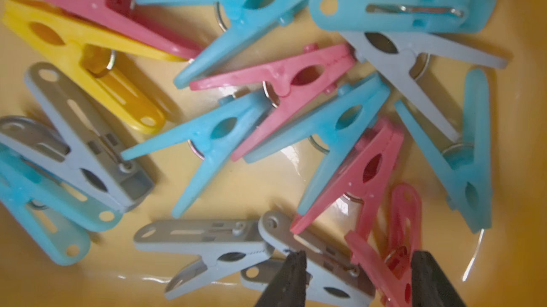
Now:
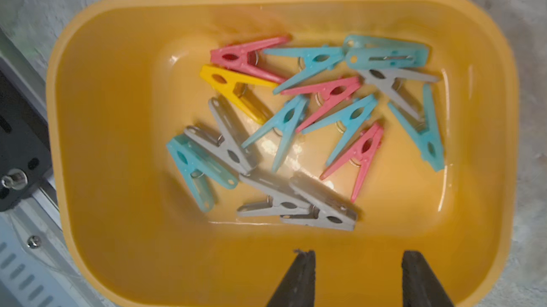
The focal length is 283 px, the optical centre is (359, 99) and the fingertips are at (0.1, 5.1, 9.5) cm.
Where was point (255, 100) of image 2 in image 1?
[141, 77]
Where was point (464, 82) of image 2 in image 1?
out of view
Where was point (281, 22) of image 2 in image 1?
out of view
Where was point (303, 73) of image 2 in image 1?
[231, 37]
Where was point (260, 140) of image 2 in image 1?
[160, 155]
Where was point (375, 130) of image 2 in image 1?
[387, 139]
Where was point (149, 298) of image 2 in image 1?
out of view
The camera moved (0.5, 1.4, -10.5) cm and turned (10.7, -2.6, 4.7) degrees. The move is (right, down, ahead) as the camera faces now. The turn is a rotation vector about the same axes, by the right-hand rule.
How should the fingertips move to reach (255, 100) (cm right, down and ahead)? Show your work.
Match in image 1: (141, 77)
Lens distortion: small
With the camera's turn undone = (141, 77) rotated by (-10.7, 2.6, -4.7) degrees = (160, 147)
Disparity in x = 160 - 255 = -95 px
Pixels from centre = 160 - 359 = -199 px
Depth = (focal length * move right - pixels from centre * move ahead) / disparity = (283 * 0.5 - (-199) * (-10.5)) / (-95) = (141.5 - 2089.5) / (-95) = -1948 / (-95) = 20.5 cm
Right of the camera = (x - centre x) * depth / focal length = (255 - 359) * 20.5 / 283 = -7.5 cm
Down from the camera = (y - centre y) * depth / focal length = (100 - 99) * 20.5 / 283 = 0.1 cm
From the fingertips = (right, down, depth) - fingertips = (-7.5, 0.1, 20.5) - (0.1, 5.1, 9.5) = (-7.6, -5.0, 11.0) cm
Would closing now pinch that exact spot? no
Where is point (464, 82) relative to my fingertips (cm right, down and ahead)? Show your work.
Match in image 1: out of view, so can't triangulate
Estimated depth: about 19.6 cm
Right of the camera = (x - centre x) * depth / focal length = (464 - 359) * 19.6 / 283 = 7.3 cm
Down from the camera = (y - centre y) * depth / focal length = (82 - 99) * 19.6 / 283 = -1.2 cm
From the fingertips = (right, down, depth) - fingertips = (7.3, -1.2, 19.6) - (0.1, 5.1, 9.5) = (7.2, -6.3, 10.1) cm
Would closing now pinch that exact spot? no
